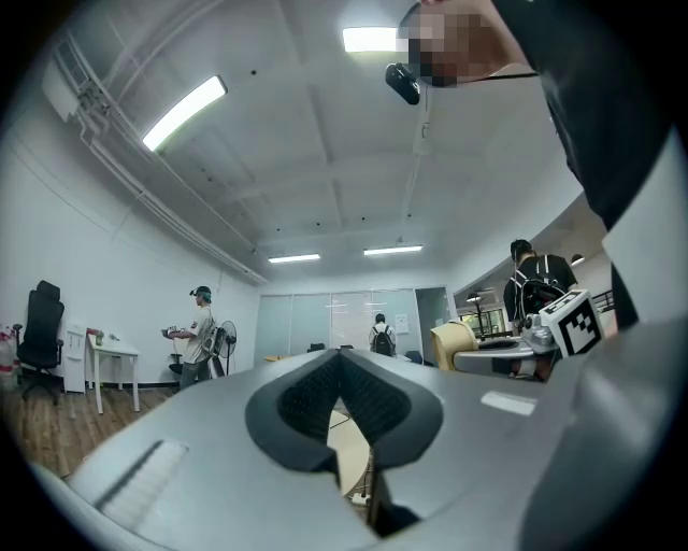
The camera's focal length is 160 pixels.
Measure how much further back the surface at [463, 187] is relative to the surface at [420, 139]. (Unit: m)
Compared with the surface at [420, 139], the surface at [463, 187] is farther from the lens by 0.83 metres.
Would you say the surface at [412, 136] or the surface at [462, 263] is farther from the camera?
Comparing how far the surface at [412, 136] and the surface at [462, 263] are from the camera, the farther is the surface at [462, 263].
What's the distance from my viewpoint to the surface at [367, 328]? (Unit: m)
From the viewpoint of this photo, the surface at [367, 328] is 4.21 metres away.
